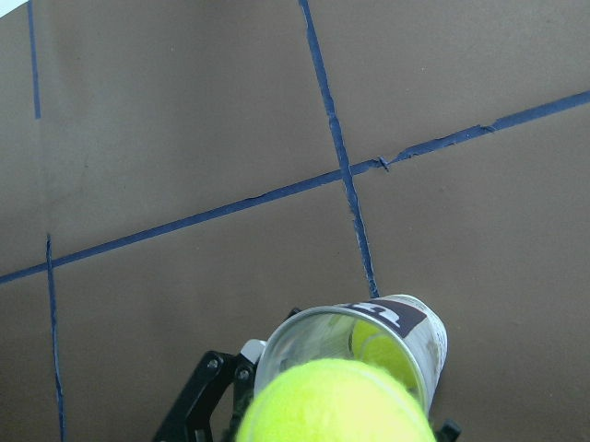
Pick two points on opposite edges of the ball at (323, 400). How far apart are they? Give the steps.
Physical size: about 6.0 cm
Endpoints: (254, 400), (415, 400)
Size in the image = 415 - 254 = 161 px
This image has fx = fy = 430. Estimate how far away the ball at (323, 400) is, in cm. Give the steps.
Depth = focal length * physical size / size in the image = 430 * 6.0 / 161 = 16.0 cm
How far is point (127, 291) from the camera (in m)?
0.500
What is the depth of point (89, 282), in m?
0.523
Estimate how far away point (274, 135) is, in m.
0.453
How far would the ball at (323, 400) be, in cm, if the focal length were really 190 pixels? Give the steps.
Depth = focal length * physical size / size in the image = 190 * 6.0 / 161 = 7.1 cm
